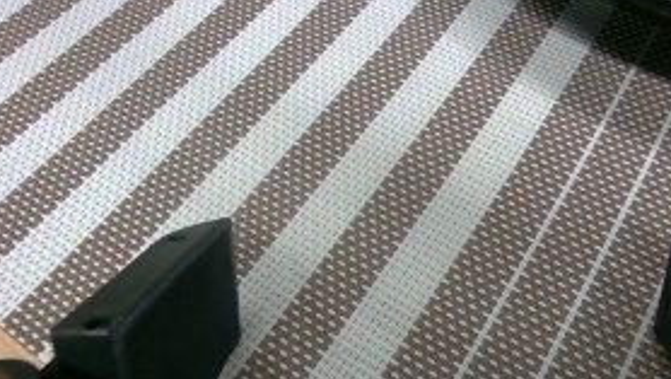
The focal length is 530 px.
From where this photo was taken, how far away is point (x=107, y=155) (m)? Digits only.
0.127
At which pixel can you see the placemat, and how far away, in m? It may not be in the frame, in which case answer NOT_FOUND.
(x=404, y=252), 0.106m
